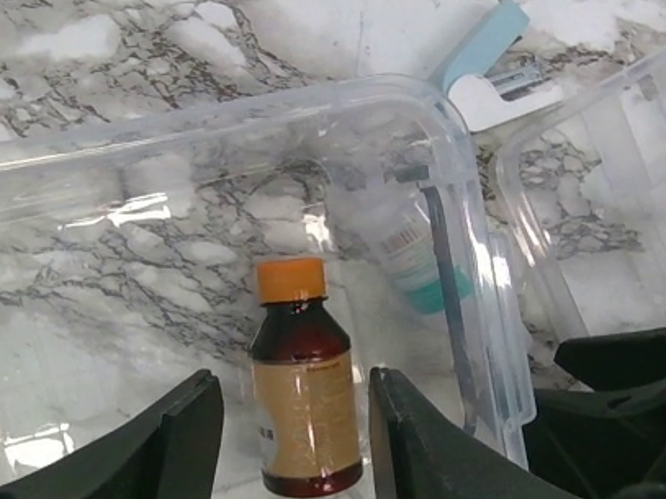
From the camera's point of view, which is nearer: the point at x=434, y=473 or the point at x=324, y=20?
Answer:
The closer one is the point at x=434, y=473.
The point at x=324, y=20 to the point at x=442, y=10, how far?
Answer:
Around 60 millimetres, point to point.
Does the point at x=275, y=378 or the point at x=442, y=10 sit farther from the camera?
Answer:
I think the point at x=442, y=10.
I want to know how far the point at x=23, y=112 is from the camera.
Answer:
About 268 millimetres from the camera.
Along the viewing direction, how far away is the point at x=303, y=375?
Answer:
Roughly 256 millimetres from the viewpoint.
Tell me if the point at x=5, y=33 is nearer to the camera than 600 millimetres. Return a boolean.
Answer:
True
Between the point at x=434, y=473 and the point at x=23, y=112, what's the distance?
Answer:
Around 248 millimetres, point to point.
